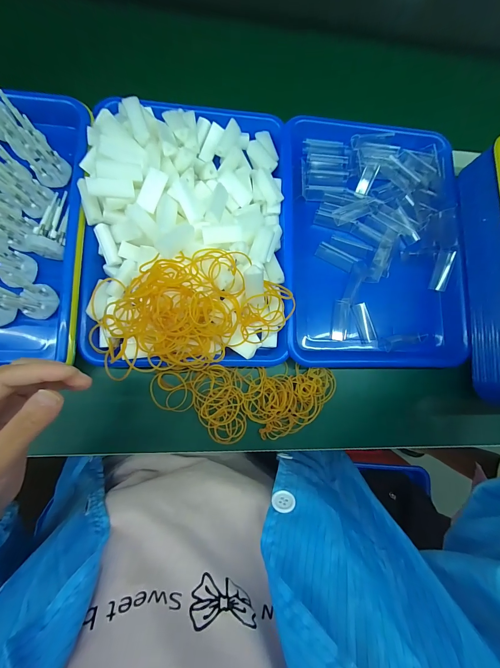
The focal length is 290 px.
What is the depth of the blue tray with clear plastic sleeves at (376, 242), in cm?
38.7
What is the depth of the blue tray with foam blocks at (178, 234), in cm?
33.3
